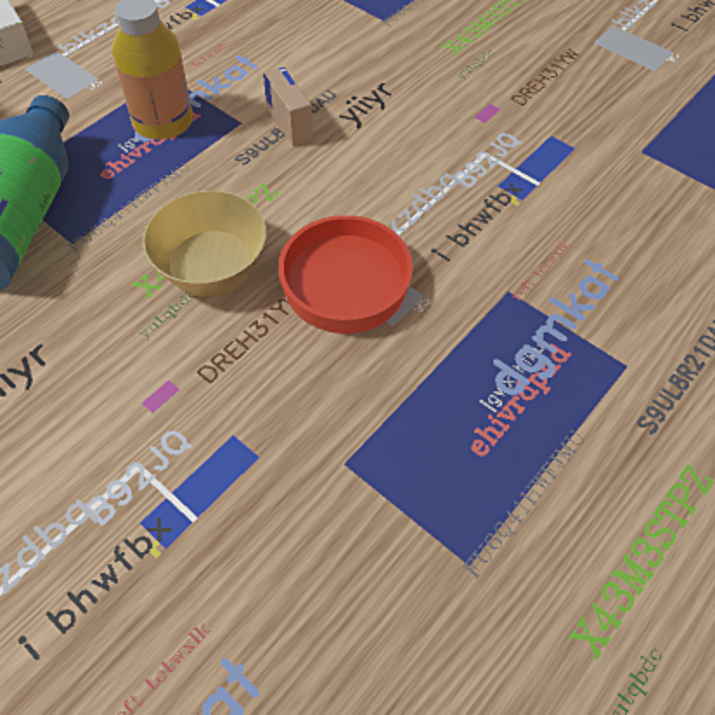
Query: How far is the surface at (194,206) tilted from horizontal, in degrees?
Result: 70°
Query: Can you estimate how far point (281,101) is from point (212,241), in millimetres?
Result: 130 mm
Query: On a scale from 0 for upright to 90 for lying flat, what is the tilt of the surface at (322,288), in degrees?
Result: 90°
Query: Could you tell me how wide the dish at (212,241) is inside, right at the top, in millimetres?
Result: 82 mm
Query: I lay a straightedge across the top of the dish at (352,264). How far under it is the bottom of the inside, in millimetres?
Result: 15 mm
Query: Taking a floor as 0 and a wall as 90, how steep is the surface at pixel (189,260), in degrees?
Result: 0°
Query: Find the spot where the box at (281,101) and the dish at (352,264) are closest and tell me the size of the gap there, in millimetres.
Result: 99 mm
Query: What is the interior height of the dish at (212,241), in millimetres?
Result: 30 mm
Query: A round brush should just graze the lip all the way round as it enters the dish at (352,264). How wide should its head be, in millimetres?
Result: 85 mm
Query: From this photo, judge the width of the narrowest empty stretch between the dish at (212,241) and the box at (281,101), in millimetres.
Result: 90 mm
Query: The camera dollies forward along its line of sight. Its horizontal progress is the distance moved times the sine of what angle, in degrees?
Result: 32°
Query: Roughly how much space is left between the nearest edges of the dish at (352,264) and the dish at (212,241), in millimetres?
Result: 13 mm
